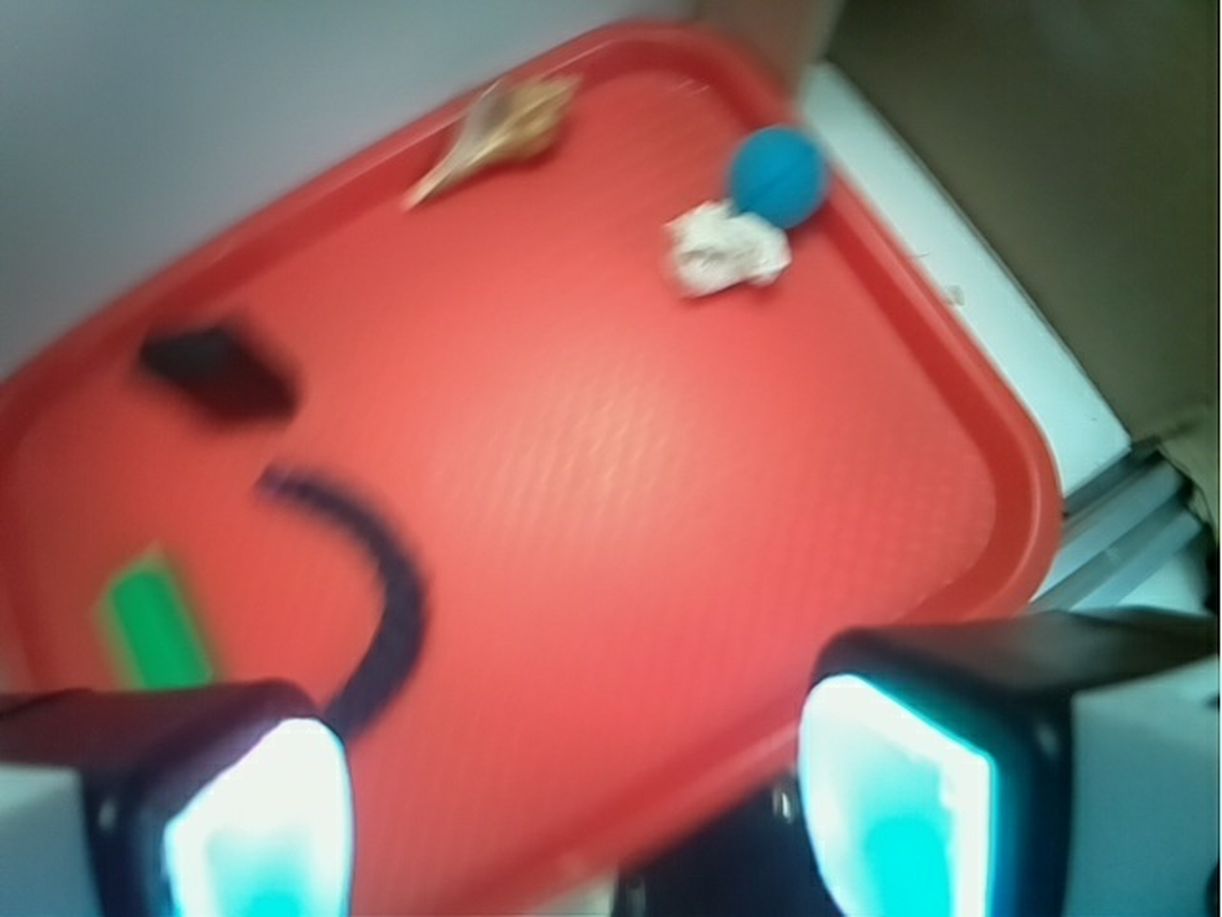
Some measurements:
To reach the red tray located at 652,488, which way would the green block located at 159,650 need to slide across the image, right or left?
[a] right
[b] left
a

left or right: which way does the green block located at 159,650 go to reach the teal ball?
[a] left
[b] right
b

Does the teal ball measure under 2 cm across?
[a] No
[b] Yes
a

Toward the teal ball, does the green block located at 159,650 need to move up or down in the image?
[a] up
[b] down
a

The red tray located at 652,488 is the goal: which vertical direction on screen gets the teal ball there?
[a] down
[b] up
a

